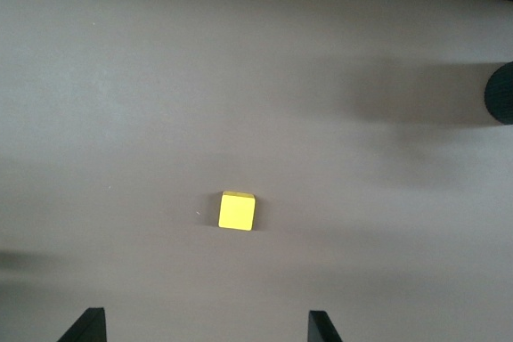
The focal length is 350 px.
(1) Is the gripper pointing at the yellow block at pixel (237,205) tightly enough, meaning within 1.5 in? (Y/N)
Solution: Y
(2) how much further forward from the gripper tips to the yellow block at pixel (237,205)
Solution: 13.7 in ahead.
